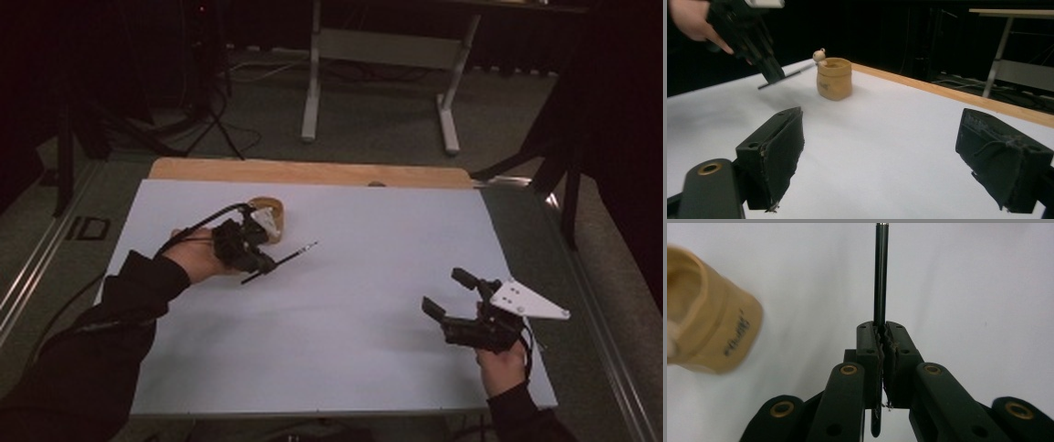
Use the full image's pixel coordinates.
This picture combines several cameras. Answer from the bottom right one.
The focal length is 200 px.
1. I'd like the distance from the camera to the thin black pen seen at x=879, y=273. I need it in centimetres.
10.4 cm
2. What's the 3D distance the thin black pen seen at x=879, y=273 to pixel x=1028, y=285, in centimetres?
19.2 cm
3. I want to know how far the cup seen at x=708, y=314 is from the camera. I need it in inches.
5.1 in
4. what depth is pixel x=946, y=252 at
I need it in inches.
8.3 in
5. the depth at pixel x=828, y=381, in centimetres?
6.8 cm
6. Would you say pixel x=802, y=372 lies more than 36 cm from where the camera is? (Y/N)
N
